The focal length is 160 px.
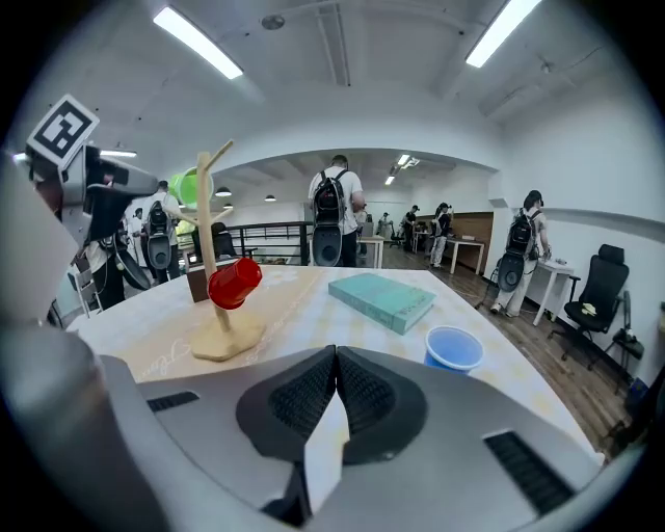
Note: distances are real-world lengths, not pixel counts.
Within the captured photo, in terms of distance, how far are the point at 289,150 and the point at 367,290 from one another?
3110 mm

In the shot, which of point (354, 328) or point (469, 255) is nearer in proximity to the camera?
point (354, 328)

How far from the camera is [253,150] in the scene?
2415 millimetres

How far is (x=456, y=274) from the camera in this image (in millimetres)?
3017

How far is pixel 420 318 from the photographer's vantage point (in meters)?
0.334

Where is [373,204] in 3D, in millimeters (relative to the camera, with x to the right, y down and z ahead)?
(1295, -2282, 5165)

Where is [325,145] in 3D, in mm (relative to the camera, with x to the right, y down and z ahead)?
(-183, -2142, 2308)

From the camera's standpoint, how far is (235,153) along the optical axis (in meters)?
2.450

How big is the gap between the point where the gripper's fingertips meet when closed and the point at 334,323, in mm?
236

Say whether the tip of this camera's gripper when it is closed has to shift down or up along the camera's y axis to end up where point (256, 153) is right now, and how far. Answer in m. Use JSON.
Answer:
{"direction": "up", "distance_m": 2.303}

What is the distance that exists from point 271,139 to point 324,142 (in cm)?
103.2

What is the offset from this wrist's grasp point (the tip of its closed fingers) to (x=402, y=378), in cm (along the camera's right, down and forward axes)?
(3.6, -0.5, -4.8)

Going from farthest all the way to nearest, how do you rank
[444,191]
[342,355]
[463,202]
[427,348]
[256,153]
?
[444,191]
[463,202]
[256,153]
[427,348]
[342,355]

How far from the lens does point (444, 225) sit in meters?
3.432

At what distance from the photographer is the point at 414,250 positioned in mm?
5304

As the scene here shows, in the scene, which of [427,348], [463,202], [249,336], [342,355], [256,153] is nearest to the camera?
[342,355]

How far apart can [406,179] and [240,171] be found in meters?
5.496

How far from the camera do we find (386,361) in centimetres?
7.8

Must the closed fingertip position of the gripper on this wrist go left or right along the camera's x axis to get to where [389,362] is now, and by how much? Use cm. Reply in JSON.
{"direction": "right", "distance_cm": 3.6}

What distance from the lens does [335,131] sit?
2.200 metres

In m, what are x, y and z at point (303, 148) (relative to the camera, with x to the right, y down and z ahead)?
(-0.573, -2.157, 2.352)

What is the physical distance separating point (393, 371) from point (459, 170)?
17.619 ft

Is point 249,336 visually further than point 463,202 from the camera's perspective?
No

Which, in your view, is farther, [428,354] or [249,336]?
[249,336]

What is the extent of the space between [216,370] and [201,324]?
6.63 inches

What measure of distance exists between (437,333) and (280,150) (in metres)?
3.388

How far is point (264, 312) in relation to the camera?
37.0 cm
